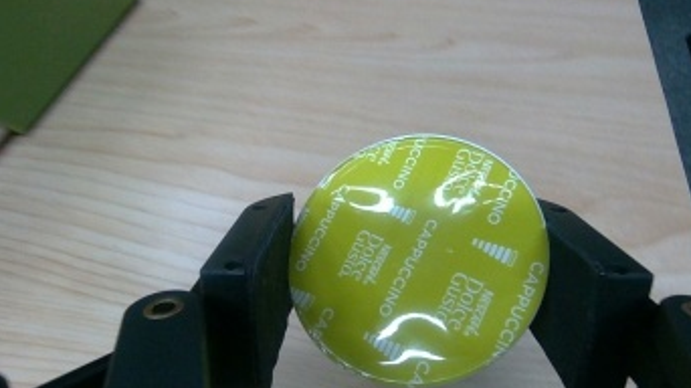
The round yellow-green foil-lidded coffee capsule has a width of 2.0 inches.
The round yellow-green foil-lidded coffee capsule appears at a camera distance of 3.4 inches.
